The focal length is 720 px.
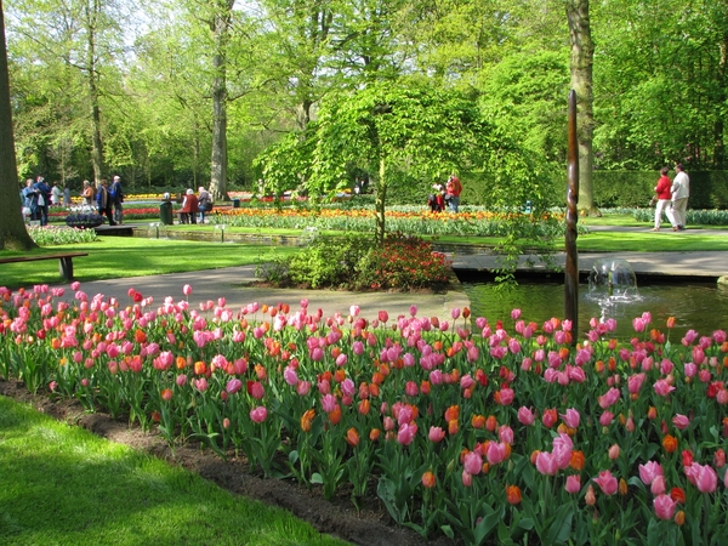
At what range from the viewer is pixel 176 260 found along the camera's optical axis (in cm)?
1385

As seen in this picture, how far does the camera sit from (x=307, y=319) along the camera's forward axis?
4836 mm

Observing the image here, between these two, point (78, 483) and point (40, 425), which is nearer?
point (78, 483)

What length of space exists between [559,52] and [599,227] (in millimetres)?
16979

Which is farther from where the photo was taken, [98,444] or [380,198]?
[380,198]

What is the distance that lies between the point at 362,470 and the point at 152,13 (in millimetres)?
34990

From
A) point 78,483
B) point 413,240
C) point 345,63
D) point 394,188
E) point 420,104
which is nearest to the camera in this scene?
point 78,483

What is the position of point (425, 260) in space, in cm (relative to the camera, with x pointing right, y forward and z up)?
(84, 995, 18)

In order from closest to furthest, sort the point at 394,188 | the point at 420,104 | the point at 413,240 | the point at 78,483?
the point at 78,483
the point at 420,104
the point at 413,240
the point at 394,188

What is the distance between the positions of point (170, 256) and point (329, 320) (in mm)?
10497

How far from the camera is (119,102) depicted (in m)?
37.8

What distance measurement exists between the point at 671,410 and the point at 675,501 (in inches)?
47.7

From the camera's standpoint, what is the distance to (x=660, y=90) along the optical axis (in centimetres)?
2933

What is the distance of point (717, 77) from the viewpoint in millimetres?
30625

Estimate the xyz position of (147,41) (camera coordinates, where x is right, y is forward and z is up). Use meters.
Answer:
(-10.11, 33.69, 10.79)

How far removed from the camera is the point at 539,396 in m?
3.77

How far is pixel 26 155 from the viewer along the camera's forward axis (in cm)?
4281

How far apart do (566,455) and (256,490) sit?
4.79ft

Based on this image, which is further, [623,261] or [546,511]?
[623,261]

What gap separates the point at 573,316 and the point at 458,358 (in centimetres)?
161

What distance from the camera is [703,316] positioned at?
856cm

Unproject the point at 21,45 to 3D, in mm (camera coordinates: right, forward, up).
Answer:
(-15687, 33031, 10411)

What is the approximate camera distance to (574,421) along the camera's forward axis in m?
2.78
